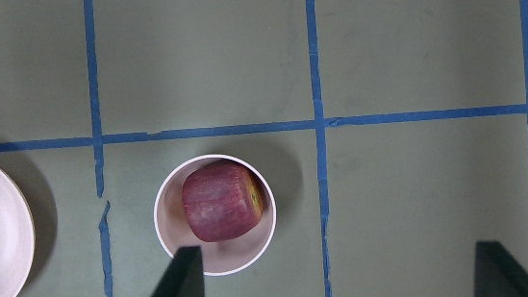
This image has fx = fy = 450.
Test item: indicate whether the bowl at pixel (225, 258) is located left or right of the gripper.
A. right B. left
B
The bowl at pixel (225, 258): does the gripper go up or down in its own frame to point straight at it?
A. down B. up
A
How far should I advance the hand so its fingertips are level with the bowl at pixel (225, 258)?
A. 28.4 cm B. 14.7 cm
A
